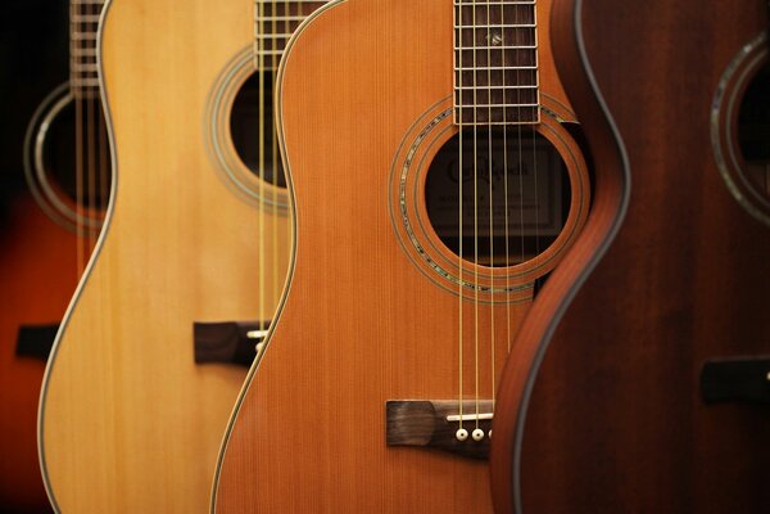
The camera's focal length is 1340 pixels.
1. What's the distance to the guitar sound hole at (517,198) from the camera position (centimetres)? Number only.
93.9
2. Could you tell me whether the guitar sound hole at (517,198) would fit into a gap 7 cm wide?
Nope.
